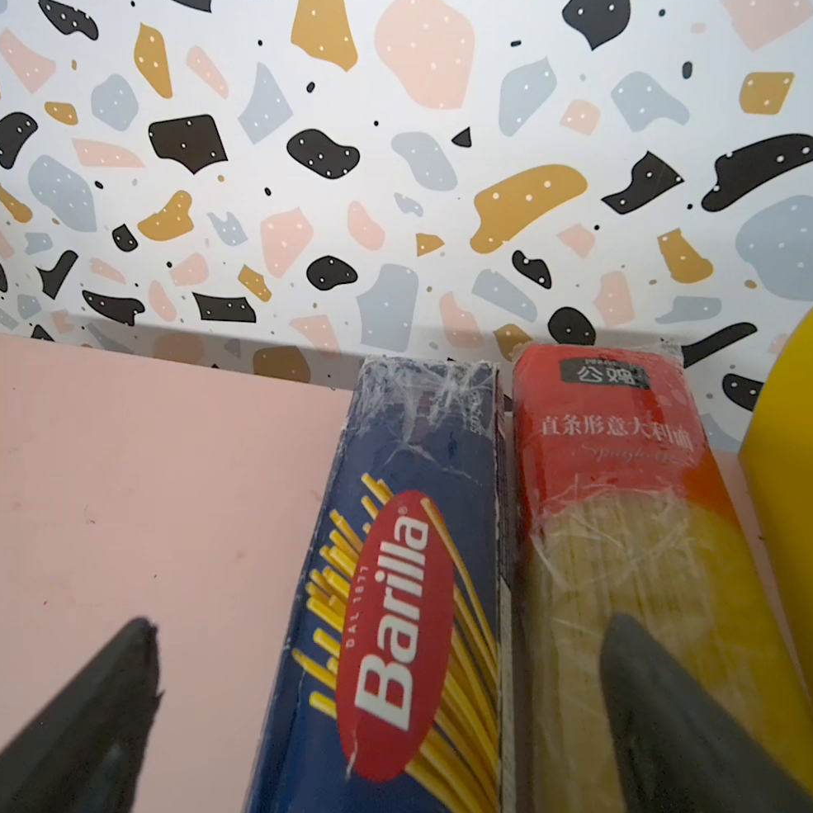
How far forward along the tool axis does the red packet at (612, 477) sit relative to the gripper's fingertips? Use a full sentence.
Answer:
The fingertips would draw even with the red packet at (612, 477) after a forward move of 10.3 cm.
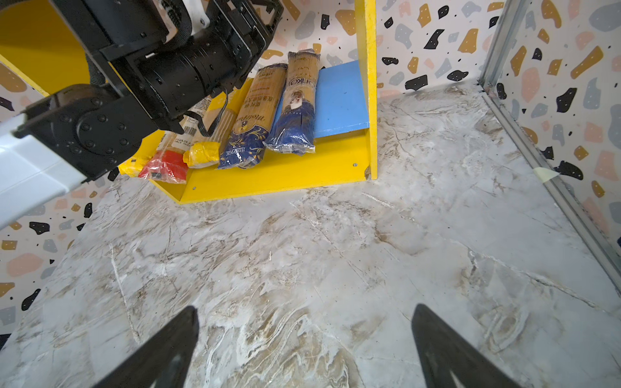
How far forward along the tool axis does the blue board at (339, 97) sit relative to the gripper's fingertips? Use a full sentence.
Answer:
The fingertips would draw even with the blue board at (339, 97) after a forward move of 38.1 cm.
